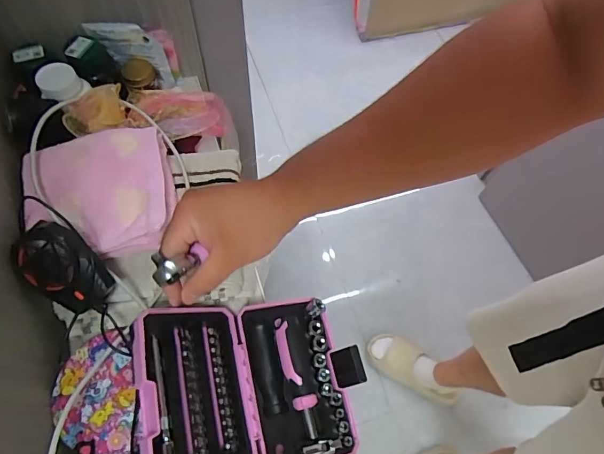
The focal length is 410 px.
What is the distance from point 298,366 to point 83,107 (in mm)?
331

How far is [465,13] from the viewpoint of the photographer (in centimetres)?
181.1

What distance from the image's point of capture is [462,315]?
1158mm

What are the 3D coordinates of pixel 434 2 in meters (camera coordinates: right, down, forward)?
(0.560, -0.947, 1.735)

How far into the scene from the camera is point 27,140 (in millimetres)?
390

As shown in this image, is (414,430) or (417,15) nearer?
(414,430)

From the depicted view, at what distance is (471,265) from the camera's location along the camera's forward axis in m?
1.270

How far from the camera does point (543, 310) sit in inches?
21.59

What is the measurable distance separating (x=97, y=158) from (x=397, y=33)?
167.8 centimetres

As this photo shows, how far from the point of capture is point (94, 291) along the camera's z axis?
0.350 metres

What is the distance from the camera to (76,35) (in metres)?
0.465

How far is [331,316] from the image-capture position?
1.167m

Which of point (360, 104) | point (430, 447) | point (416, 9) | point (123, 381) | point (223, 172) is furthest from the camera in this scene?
point (416, 9)

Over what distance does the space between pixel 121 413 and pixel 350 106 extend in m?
1.384

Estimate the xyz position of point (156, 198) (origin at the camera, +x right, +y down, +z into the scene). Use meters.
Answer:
(-0.134, -0.027, 0.379)

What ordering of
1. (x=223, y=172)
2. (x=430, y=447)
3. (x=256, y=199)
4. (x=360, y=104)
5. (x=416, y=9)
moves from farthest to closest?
(x=416, y=9) → (x=360, y=104) → (x=430, y=447) → (x=223, y=172) → (x=256, y=199)

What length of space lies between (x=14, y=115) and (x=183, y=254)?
236mm

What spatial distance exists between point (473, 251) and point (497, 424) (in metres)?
0.487

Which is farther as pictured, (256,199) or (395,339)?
(395,339)

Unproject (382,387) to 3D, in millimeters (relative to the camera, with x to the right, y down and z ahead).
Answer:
(216, 432, 1097)

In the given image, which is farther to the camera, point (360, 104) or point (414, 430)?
point (360, 104)

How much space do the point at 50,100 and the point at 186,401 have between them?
320 millimetres

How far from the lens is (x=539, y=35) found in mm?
262
